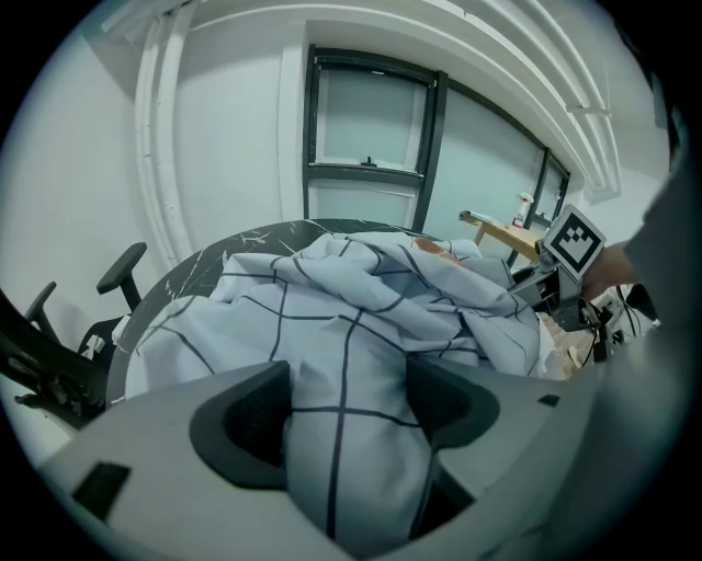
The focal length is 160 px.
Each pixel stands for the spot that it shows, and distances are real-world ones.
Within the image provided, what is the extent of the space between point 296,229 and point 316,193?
2.548 ft

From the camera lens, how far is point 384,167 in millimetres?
1066

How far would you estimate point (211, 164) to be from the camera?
24.33 inches

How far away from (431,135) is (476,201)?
2.485 feet

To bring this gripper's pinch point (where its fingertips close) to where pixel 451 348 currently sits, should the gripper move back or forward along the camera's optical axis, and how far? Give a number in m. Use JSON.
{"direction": "back", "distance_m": 0.030}

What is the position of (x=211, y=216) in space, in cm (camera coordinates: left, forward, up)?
(79.7, 76.8, 35.2)

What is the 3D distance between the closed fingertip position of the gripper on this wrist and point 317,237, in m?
0.379

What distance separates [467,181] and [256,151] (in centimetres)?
157.4

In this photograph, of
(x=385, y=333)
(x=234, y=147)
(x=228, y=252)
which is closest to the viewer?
(x=385, y=333)

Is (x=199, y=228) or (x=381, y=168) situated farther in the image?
(x=381, y=168)

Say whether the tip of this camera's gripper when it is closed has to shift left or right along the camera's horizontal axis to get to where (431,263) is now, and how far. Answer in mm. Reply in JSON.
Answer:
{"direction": "right", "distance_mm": 46}

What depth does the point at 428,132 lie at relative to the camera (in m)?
0.883

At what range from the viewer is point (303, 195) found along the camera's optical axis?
3.408ft

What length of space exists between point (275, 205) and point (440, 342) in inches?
37.62

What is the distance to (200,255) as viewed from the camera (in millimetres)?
318

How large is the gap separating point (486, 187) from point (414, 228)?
0.863 m

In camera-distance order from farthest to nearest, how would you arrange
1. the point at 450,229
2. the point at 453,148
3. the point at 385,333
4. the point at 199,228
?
the point at 450,229
the point at 453,148
the point at 199,228
the point at 385,333

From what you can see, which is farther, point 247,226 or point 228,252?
point 247,226

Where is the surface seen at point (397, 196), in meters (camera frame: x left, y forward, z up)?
(-0.382, 1.184, 0.624)

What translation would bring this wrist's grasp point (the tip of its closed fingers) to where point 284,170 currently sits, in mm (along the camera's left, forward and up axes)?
(329, 610, 591)

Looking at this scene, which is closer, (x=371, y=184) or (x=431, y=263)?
(x=431, y=263)

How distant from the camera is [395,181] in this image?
1.082 meters

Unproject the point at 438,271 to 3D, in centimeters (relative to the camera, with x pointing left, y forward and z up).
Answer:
(-5.8, 9.9, 0.4)

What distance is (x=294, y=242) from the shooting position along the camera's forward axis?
405 mm

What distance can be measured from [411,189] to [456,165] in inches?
17.74

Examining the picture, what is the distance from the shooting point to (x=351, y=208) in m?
1.206

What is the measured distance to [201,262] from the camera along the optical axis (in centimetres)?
29.5
